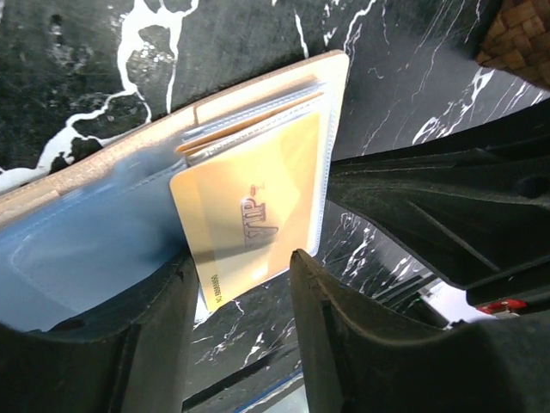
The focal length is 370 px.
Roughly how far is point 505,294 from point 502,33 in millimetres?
133

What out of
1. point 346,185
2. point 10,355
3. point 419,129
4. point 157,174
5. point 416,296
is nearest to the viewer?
point 10,355

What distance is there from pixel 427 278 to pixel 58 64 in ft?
1.914

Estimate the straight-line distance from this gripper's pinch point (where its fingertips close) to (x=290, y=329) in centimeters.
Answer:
17.9

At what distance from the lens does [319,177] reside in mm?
150

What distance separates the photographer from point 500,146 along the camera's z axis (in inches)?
5.47

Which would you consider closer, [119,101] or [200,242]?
[119,101]

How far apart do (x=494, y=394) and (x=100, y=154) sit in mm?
95

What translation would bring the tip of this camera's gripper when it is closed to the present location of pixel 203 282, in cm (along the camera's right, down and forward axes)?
(-1.6, 1.1, -0.2)

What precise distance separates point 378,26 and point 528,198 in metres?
0.080

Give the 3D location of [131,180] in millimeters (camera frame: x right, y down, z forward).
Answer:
(-40, -7, 102)

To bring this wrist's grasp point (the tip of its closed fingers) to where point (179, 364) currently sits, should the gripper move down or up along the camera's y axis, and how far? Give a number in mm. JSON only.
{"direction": "down", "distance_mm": 31}

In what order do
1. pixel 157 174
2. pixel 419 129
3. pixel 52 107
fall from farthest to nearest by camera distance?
pixel 419 129 → pixel 157 174 → pixel 52 107

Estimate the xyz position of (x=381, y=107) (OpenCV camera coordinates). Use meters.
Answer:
(0.050, -0.047, 0.181)

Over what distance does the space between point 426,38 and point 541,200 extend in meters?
0.088

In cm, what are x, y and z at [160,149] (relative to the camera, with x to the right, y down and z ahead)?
(-3.3, -1.6, 10.4)

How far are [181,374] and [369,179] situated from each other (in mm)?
104

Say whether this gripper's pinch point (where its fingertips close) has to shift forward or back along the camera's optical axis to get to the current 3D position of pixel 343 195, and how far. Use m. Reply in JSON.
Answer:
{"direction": "forward", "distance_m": 0.025}

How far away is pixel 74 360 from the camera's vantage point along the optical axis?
46 mm

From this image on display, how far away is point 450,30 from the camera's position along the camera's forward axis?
17.8 centimetres

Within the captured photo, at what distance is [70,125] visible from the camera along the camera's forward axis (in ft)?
0.287

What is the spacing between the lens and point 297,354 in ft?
1.240

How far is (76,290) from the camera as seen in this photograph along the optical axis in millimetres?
112

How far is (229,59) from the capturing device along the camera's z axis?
107 millimetres

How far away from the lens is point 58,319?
114 millimetres

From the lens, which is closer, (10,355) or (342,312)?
(10,355)

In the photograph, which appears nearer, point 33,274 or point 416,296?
point 33,274
